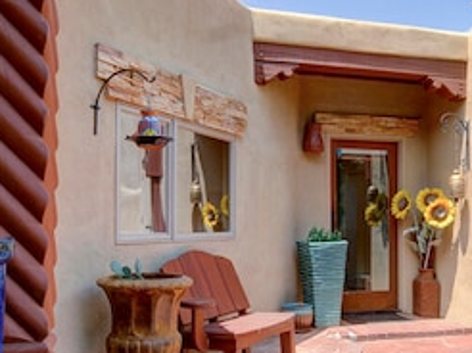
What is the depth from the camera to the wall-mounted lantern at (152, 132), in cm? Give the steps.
Edges: (137, 121), (171, 141)
True span parallel to the image plane ≈ 24.1 cm
Span in the image = sqrt((171 - 137)^2 + (141 - 121)^2) = 39 px
Focal length ≈ 550 px
Distance from the camera = focal length * true span / span in the image = 550 * 24.1 / 39 = 339.9 cm
